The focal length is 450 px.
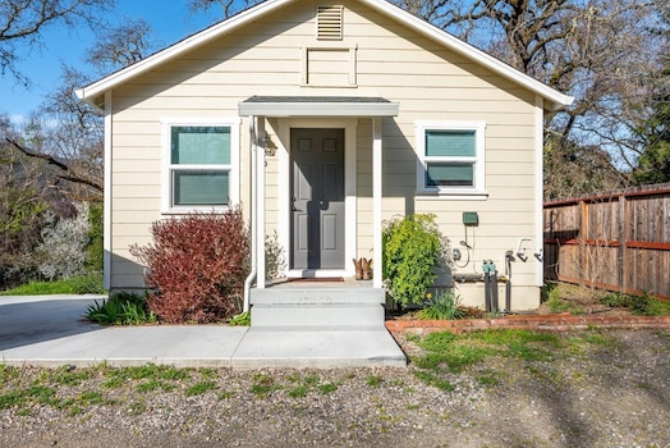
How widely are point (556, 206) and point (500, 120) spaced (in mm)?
4007

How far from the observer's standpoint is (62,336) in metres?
5.42

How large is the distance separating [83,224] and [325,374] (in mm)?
10434

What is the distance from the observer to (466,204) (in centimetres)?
704

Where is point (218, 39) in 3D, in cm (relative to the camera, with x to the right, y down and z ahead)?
(-176, -277, 684)

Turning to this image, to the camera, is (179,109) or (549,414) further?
(179,109)

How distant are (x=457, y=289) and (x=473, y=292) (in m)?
0.28

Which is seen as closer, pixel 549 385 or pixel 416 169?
pixel 549 385

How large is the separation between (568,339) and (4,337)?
6.67 metres

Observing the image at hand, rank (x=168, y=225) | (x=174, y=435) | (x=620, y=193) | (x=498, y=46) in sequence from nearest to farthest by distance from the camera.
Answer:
(x=174, y=435), (x=168, y=225), (x=620, y=193), (x=498, y=46)

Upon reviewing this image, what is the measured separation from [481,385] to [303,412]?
161 centimetres

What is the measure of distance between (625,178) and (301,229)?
1370cm

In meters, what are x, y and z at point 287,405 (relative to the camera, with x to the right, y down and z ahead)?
(-0.38, 1.45, 3.61)

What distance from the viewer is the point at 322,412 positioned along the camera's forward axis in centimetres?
347

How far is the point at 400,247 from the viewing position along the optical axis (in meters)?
6.27

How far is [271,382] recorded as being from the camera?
13.3ft

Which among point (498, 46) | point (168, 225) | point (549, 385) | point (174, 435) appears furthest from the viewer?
point (498, 46)

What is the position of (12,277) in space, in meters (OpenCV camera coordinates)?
(-8.54, 1.41, 11.89)

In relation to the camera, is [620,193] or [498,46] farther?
[498,46]

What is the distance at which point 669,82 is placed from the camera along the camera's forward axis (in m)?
12.8

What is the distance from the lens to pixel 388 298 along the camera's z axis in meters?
6.84

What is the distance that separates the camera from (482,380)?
13.4 feet

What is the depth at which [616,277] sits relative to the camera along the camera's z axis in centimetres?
802
